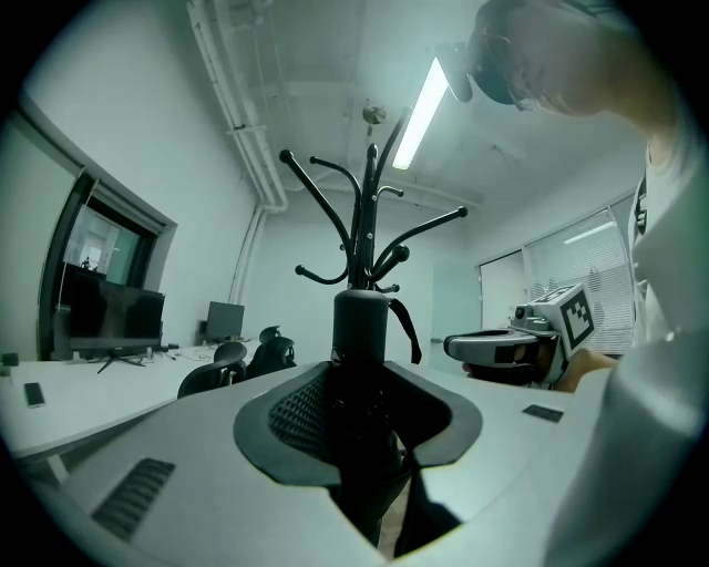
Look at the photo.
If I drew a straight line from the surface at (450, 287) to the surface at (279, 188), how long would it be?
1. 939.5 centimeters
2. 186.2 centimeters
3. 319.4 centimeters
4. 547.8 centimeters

3

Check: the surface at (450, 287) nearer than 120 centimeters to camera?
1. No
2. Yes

1

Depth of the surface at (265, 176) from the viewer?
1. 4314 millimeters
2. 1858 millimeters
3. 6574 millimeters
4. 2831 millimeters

2

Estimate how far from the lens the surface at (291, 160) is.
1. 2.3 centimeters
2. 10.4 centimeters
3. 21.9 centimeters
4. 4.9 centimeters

3

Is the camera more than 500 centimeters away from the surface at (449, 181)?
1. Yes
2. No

2

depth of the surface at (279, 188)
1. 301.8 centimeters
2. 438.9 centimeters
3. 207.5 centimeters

3

